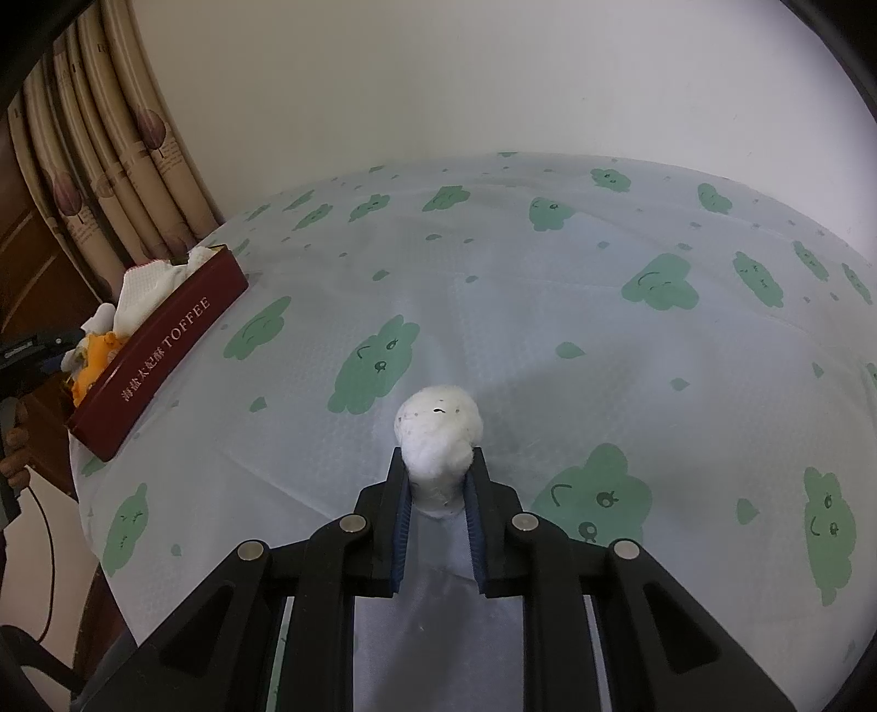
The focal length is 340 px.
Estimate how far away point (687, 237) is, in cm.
20.5
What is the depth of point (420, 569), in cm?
10.7
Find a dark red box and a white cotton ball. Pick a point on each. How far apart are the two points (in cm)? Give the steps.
Dark red box: pixel (220, 270), depth ≈ 26.6 cm
White cotton ball: pixel (437, 426), depth ≈ 10.7 cm
Difference in the image plane ≈ 23.6 cm
Depth difference = 26.6 − 10.7 = 15.9 cm
Straight-line distance = √(difference in the image plane² + depth difference²) = √(23.6² + 15.9²) = 28.5 cm
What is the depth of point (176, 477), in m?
0.15
